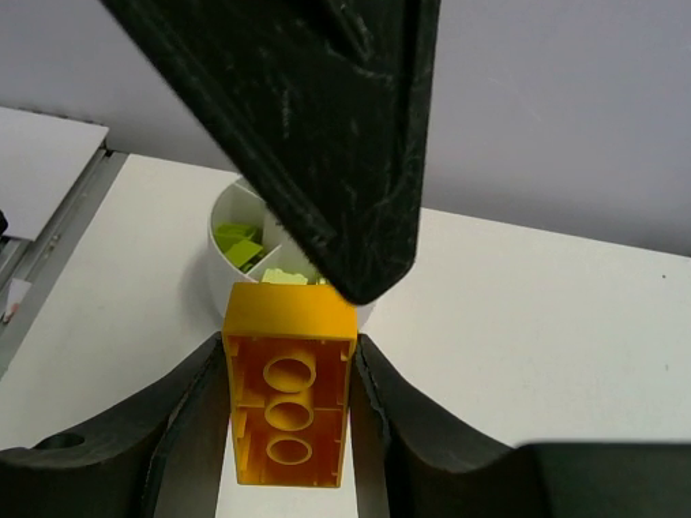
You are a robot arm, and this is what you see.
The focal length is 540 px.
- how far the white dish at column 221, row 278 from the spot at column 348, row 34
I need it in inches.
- ~13.1 in
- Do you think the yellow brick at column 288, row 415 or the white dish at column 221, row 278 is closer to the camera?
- the yellow brick
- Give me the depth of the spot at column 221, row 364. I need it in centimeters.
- ~12.2 cm
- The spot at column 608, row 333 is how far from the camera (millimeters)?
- ~534 mm
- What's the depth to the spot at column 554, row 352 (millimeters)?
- ~503 mm
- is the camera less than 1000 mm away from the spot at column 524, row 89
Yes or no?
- yes
